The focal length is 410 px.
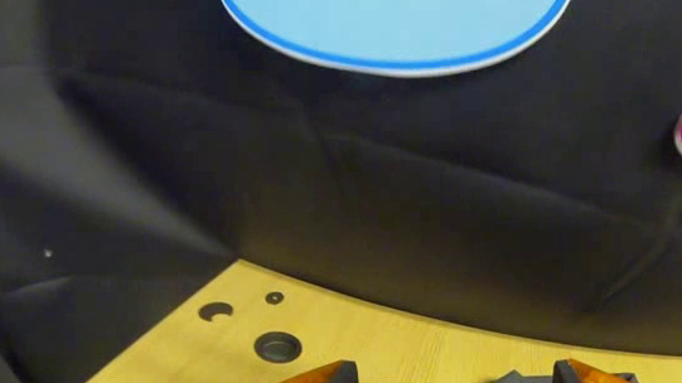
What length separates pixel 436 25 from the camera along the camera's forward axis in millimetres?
254

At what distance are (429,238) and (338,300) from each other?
20.2cm

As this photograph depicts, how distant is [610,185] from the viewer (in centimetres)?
26.5

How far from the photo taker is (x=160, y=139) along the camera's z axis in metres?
0.441

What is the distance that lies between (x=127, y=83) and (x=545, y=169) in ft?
1.484

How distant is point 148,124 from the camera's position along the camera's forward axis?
0.434 meters

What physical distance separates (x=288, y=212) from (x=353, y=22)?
0.771ft

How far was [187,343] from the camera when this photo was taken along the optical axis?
1.385 ft

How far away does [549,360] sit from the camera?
39.6 centimetres

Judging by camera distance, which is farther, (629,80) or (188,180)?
(188,180)

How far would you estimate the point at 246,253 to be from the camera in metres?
0.527

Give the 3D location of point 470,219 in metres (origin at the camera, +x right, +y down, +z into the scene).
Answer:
(0.113, 0.029, 0.340)

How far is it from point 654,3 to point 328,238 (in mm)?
390

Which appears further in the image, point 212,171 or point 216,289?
point 216,289

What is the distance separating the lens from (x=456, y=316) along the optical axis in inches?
17.47

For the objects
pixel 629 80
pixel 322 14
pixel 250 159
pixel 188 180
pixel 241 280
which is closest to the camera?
pixel 629 80

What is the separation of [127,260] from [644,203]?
2.116 feet

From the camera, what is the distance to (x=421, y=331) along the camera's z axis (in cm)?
45.7

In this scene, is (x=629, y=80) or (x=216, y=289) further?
(x=216, y=289)

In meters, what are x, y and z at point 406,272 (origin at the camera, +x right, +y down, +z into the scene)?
(0.068, 0.099, 0.421)

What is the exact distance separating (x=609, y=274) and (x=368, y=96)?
0.953 ft

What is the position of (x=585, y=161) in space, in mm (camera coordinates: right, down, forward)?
(183, -26, 265)

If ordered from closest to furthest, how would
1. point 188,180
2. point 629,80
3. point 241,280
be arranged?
point 629,80 < point 188,180 < point 241,280
